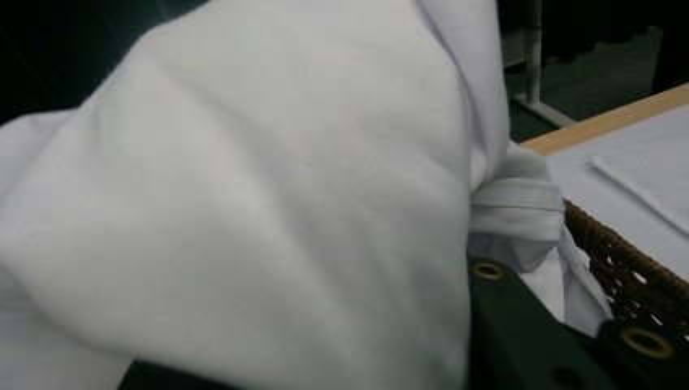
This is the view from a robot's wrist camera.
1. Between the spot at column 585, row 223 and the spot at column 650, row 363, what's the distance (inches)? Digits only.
6.8
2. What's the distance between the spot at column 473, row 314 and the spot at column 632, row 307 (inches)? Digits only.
6.9
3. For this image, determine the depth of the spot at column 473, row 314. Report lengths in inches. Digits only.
2.8
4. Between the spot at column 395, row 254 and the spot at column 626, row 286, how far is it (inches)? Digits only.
7.5
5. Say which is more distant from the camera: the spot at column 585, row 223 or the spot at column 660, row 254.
spot at column 660, row 254
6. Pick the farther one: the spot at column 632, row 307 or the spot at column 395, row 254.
spot at column 632, row 307
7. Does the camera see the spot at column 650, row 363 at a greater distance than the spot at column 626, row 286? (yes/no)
No
